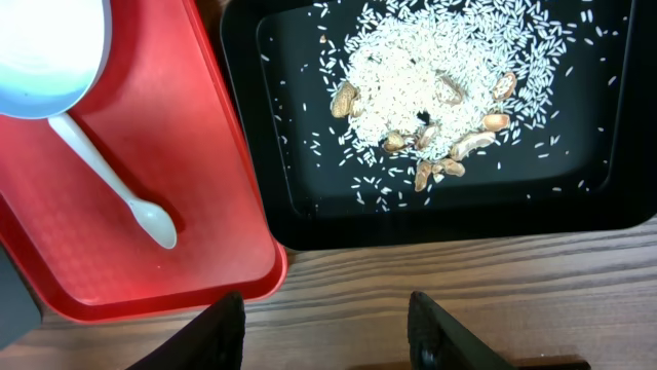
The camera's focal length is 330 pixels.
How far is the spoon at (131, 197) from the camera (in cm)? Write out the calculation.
Real size: about 15.2 cm
Opposite edges: (51, 117), (176, 242)
Size in pixels = sqrt((176 - 51)^2 + (242 - 117)^2) = 177 px
Depth = focal length * real size / size in pixels = 330 * 15.2 / 177 = 28.3 cm
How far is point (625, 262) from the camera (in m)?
0.267
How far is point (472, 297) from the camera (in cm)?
30.0
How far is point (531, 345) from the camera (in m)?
0.309
